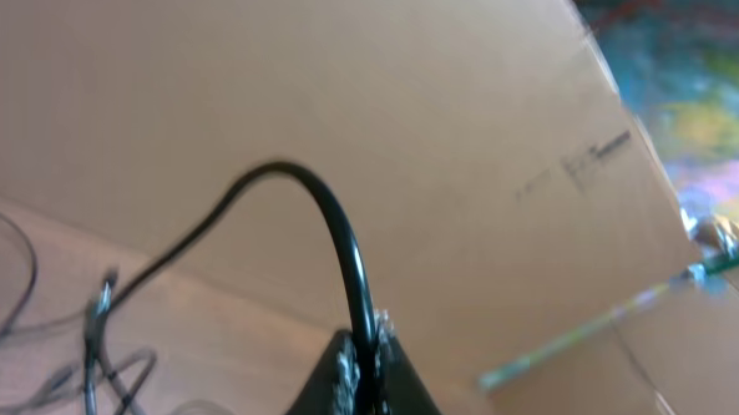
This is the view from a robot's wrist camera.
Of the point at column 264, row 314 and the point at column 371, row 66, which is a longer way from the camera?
point at column 264, row 314
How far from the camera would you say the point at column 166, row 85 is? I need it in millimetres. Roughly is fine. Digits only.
523
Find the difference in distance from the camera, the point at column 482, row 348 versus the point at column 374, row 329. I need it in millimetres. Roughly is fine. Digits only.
1098
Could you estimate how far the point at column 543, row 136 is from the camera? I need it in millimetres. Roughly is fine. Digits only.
715
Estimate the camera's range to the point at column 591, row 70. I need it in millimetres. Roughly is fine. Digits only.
647
